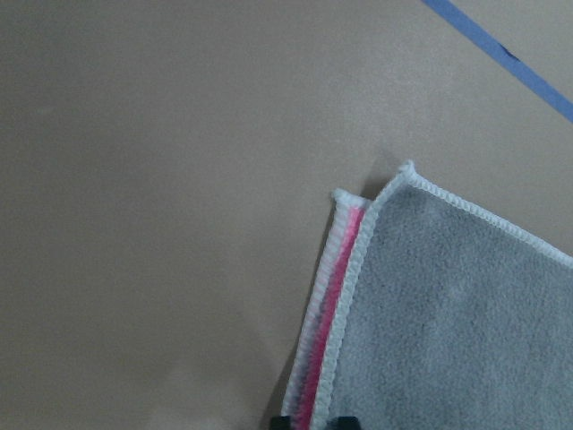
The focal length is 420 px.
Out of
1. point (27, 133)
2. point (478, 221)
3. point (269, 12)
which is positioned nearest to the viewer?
point (27, 133)

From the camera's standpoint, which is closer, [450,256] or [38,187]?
[38,187]

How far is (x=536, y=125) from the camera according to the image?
0.218 metres

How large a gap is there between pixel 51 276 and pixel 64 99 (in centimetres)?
6.2

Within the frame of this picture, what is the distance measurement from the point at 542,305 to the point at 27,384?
0.226m

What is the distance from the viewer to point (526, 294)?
0.205m

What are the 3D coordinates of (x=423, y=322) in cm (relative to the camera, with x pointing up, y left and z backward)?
(-4.6, -6.0, -18.1)

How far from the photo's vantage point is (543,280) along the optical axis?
0.210 metres

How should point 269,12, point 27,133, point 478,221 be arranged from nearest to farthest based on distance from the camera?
point 27,133 → point 269,12 → point 478,221

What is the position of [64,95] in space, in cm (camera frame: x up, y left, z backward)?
(4.3, 7.9, -14.7)

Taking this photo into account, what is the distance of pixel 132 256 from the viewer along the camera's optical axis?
0.151 metres

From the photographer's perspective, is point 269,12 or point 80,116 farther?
point 269,12

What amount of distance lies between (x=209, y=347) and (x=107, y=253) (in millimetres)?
51

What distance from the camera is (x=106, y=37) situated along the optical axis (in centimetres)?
15.2

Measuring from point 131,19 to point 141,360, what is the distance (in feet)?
0.414

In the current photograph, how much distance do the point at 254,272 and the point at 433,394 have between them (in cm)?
9.6

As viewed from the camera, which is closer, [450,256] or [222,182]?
[222,182]

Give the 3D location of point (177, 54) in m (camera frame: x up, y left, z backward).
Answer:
(0.063, 0.042, -0.160)

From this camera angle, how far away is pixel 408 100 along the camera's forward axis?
7.60 inches

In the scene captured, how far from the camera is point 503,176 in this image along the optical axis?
208mm

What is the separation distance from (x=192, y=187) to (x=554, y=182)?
0.188m

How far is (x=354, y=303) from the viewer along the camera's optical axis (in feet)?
0.569

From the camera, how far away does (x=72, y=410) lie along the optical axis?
14.3 cm
